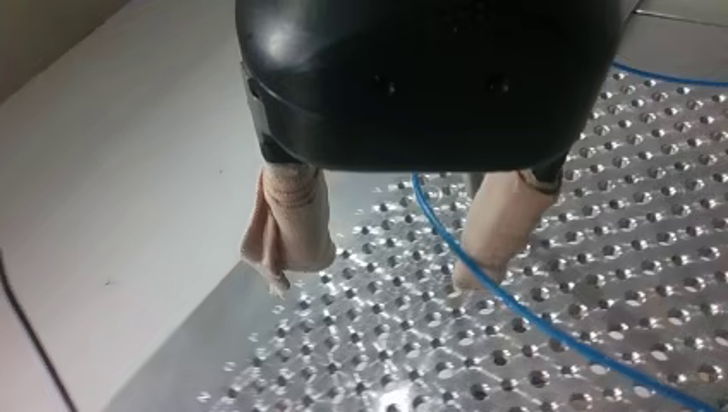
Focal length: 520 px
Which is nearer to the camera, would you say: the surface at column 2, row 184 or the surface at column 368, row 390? the surface at column 368, row 390
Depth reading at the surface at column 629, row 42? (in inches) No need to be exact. 15 inches
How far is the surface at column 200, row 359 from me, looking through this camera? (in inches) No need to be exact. 12 inches
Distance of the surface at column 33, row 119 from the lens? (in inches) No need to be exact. 67 inches
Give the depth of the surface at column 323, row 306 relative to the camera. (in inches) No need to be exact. 12 inches
